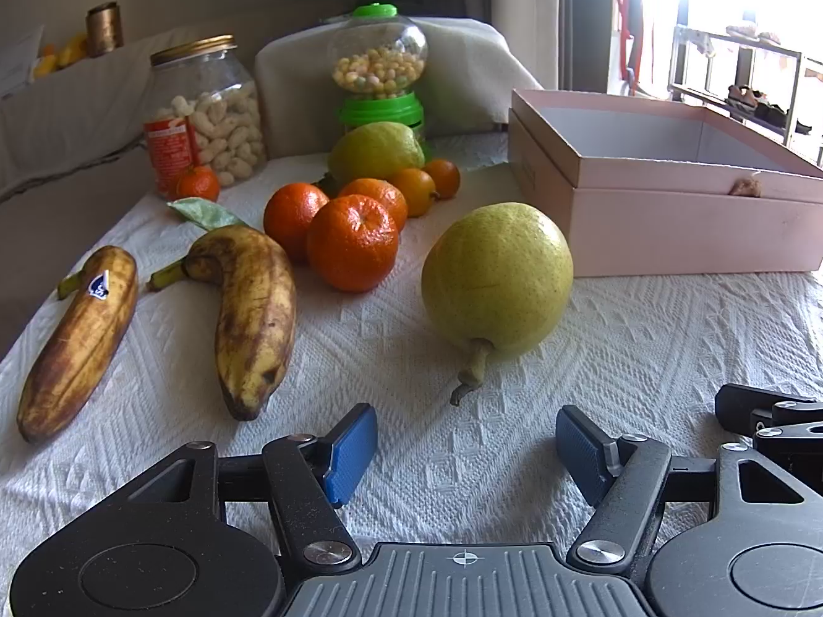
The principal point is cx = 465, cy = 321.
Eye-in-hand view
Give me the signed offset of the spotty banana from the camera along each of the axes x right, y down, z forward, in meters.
(-0.085, 0.001, 0.176)
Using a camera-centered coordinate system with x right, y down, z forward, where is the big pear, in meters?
(0.012, -0.009, 0.164)
